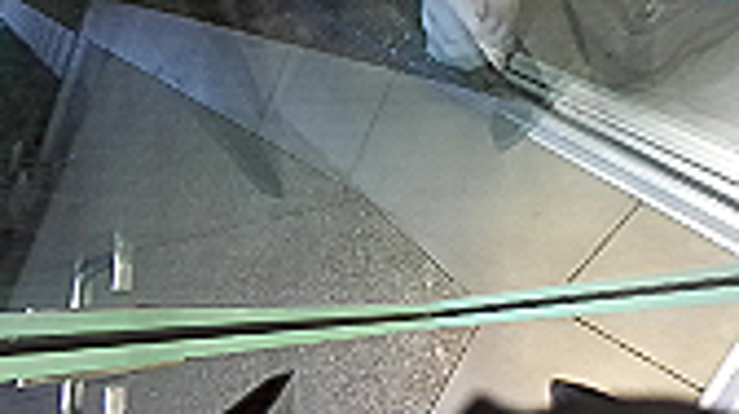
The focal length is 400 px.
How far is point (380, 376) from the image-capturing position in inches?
57.31

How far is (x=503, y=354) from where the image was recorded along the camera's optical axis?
1.530 meters

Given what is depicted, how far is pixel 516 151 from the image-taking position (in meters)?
1.027

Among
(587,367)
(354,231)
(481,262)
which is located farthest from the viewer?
(587,367)

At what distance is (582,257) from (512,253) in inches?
6.18

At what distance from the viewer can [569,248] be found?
0.949 meters

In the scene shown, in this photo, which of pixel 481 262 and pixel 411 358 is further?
pixel 411 358

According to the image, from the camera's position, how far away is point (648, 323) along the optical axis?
50.41 inches

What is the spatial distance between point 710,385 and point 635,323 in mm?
235

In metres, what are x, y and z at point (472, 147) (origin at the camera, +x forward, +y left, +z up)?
(1.096, -0.289, 0.164)

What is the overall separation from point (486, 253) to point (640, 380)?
77.4 centimetres

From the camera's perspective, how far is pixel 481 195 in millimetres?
1057

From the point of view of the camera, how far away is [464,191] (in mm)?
1083

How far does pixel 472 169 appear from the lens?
42.61 inches

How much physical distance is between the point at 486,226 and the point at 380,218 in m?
0.309

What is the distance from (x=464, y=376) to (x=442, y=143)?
98.1cm

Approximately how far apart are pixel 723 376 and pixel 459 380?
32.33 inches

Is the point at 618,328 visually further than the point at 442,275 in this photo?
Yes

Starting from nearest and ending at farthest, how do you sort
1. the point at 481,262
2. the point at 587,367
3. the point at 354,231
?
the point at 481,262 < the point at 354,231 < the point at 587,367

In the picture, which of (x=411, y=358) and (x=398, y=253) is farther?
(x=411, y=358)

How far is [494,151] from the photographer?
1.060 meters

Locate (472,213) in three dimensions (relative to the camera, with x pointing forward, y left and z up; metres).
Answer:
(1.061, -0.280, -0.018)

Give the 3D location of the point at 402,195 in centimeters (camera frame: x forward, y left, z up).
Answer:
(116.8, -10.1, 3.2)
